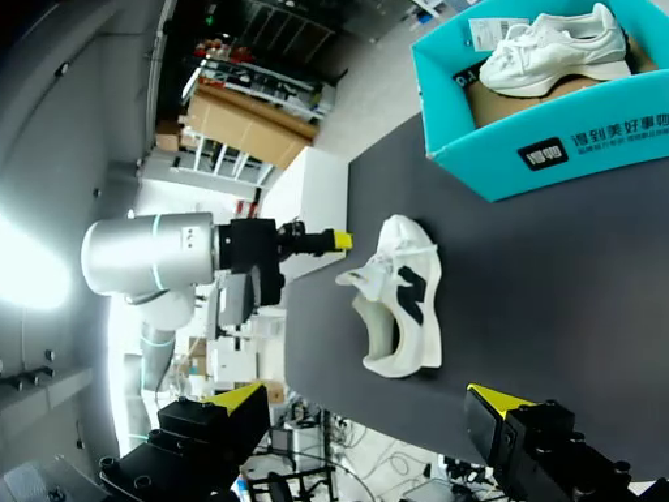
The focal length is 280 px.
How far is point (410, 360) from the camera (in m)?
0.41
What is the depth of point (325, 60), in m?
3.44
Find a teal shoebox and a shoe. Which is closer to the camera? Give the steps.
Teal shoebox: at (510, 146), depth ≈ 25.1 cm
Shoe: at (397, 283), depth ≈ 42.0 cm
Comparison: 25.1 < 42.0
Answer: teal shoebox
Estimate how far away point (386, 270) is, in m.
0.42
